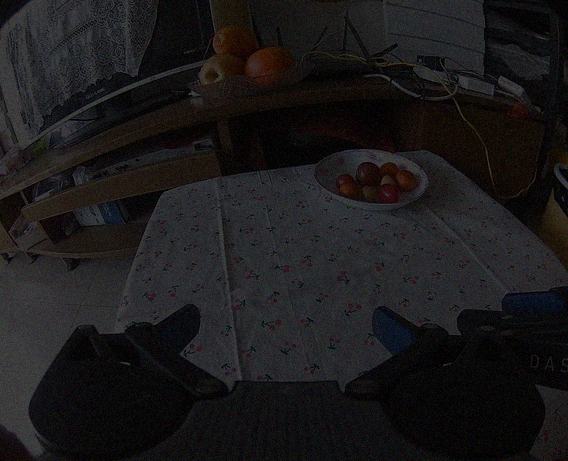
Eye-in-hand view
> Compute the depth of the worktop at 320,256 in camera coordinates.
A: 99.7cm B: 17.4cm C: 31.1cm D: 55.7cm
C
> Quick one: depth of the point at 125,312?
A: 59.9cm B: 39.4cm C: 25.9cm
C
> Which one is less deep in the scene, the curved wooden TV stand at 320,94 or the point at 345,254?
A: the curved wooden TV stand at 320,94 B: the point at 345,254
B
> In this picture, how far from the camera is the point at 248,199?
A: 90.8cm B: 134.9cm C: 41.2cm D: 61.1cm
C
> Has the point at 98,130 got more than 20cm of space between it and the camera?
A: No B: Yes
B
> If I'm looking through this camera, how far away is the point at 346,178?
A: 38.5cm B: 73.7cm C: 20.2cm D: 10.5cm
A
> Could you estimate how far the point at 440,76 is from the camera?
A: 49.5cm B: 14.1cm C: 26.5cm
A
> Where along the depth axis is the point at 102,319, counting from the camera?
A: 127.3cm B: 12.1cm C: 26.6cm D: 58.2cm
D
